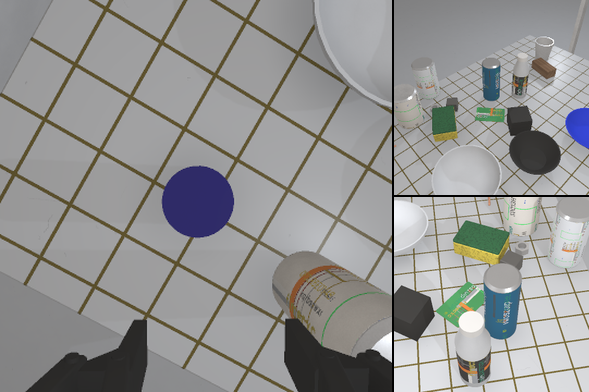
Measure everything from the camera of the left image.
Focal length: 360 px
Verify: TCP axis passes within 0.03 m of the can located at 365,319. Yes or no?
No

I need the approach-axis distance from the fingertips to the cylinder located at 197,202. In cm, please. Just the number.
7.6

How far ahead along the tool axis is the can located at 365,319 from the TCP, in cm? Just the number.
1.2

